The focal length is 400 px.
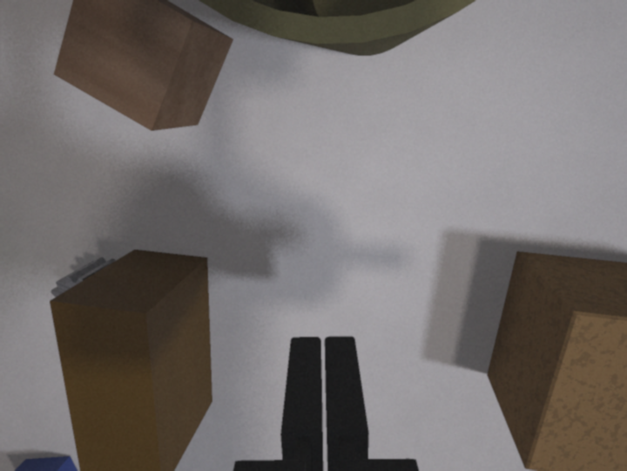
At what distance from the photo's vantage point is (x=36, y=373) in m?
0.23

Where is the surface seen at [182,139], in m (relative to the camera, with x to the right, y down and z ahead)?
(-0.057, -0.042, 0.171)

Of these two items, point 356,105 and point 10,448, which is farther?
point 10,448

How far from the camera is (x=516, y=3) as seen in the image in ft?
0.45

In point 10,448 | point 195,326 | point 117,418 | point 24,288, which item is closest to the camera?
point 117,418

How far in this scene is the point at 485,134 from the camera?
0.500 ft

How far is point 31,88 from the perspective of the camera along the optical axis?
0.17 meters

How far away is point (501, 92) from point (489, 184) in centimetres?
3.5

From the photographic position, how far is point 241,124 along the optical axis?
0.542 feet

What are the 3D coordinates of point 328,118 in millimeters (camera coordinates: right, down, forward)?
(6, -47, 159)

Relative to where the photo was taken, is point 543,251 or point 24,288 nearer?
point 543,251

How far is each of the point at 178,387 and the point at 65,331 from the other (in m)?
0.05

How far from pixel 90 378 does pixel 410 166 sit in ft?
0.49

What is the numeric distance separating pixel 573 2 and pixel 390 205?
0.09 m

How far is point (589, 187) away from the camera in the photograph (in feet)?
0.50

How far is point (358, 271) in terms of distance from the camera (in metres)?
0.18

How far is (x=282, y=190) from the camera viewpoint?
0.17m
